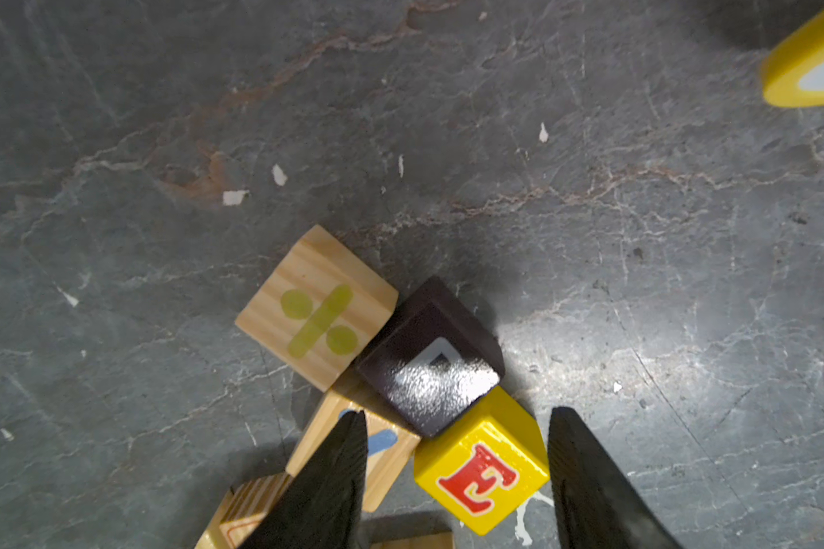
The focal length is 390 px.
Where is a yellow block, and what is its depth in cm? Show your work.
Position in the image: (480, 468)
Endpoints: (438, 501), (534, 420)
Size in pixels = √((534 - 438)² + (501 - 420)²) = 126 px
True size ≈ 3.5 cm
Distance from the camera = focal length × true size / size in pixels = 390 × 3.5 / 126 = 10.8 cm
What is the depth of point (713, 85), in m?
0.10
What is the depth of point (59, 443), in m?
0.12
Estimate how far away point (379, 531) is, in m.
0.13
